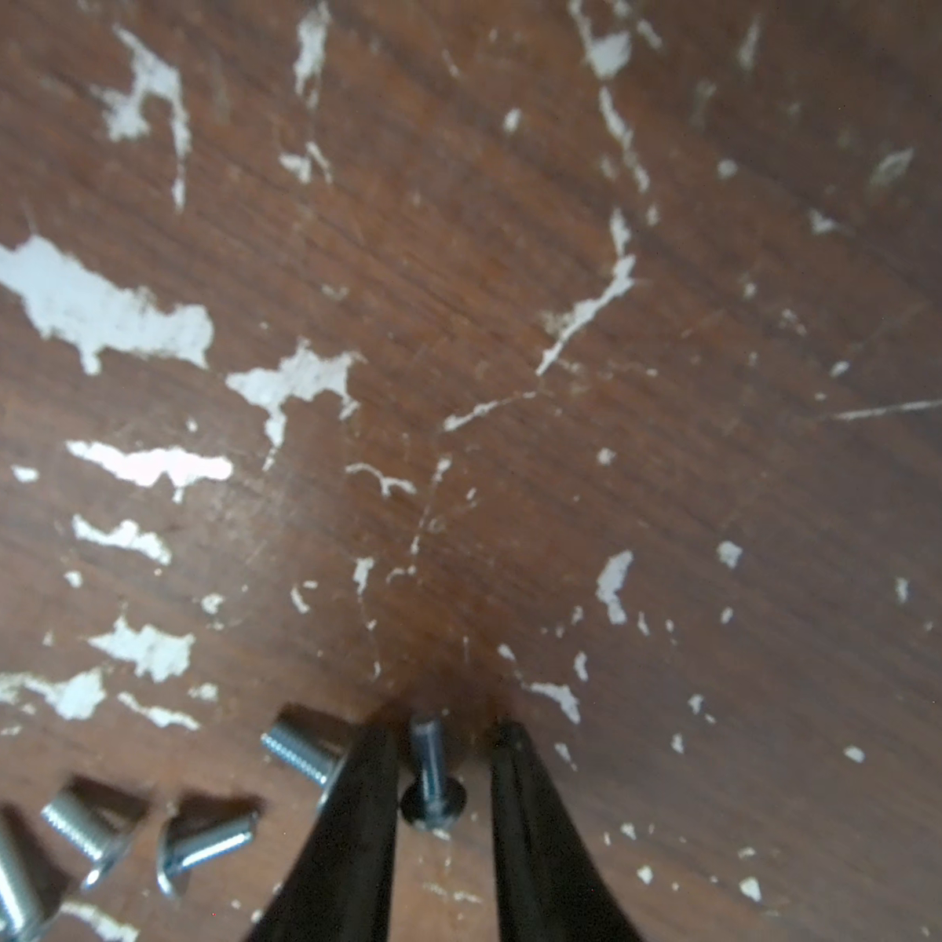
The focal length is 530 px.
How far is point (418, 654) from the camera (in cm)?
9.0
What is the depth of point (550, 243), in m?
0.07
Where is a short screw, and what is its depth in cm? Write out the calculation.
Position in the image: (77, 822)
Endpoints: (48, 803), (112, 866)
Size in the image = √((112 - 48)² + (866 - 803)²) = 90 px
True size ≈ 1.6 cm
Depth = focal length · true size / size in the image = 530 · 1.6 / 90 = 9.4 cm
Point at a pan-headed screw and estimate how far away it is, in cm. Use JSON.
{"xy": [432, 802], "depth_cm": 8.9}
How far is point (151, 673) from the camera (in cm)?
9.1
